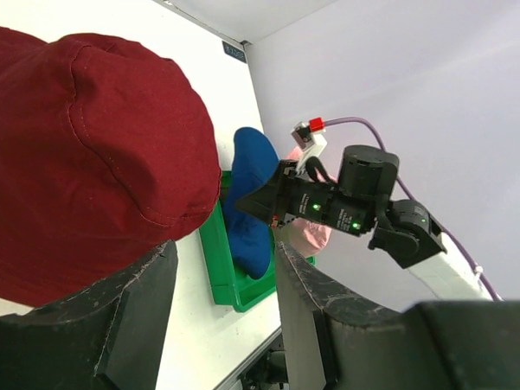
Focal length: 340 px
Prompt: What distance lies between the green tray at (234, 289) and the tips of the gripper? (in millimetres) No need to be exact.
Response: 438

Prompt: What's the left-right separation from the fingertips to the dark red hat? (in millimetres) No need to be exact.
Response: 78 to the left

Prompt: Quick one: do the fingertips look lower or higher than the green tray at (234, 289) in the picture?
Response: higher

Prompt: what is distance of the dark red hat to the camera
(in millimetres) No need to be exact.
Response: 195

